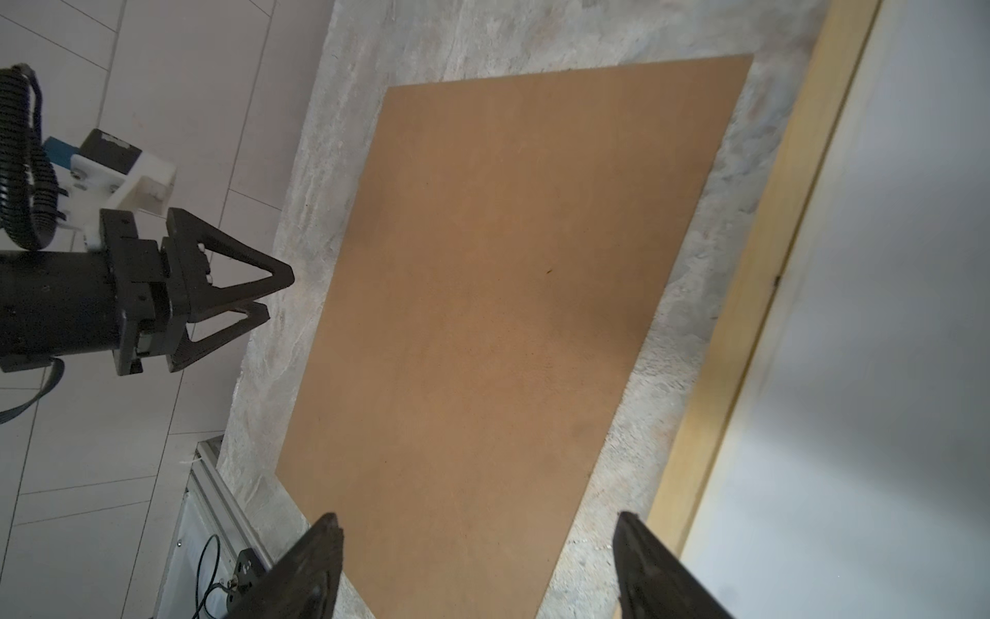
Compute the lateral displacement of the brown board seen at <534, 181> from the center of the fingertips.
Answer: right 4.2 centimetres
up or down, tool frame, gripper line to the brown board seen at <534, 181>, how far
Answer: up 6.8 centimetres
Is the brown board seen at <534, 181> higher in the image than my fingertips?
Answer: yes
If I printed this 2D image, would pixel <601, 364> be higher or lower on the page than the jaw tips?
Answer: higher
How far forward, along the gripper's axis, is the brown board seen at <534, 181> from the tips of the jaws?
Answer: 19.3 centimetres
